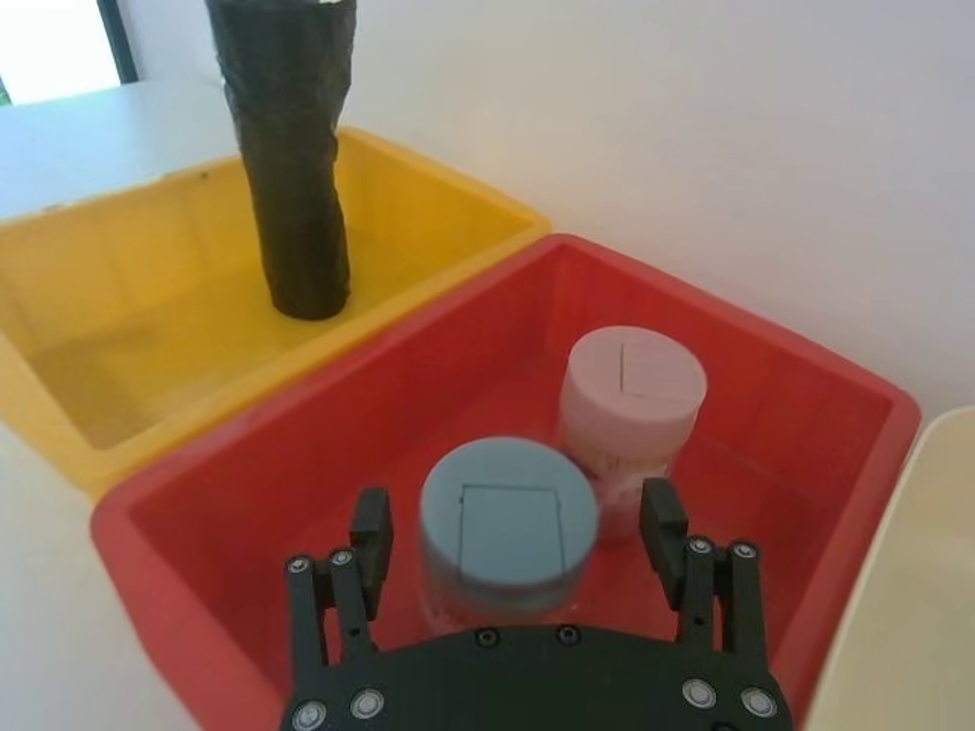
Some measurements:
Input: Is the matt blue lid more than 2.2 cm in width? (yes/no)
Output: Yes
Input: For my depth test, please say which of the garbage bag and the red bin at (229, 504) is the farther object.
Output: The garbage bag is further away.
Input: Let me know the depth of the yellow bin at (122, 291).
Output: That's 32.9 cm.
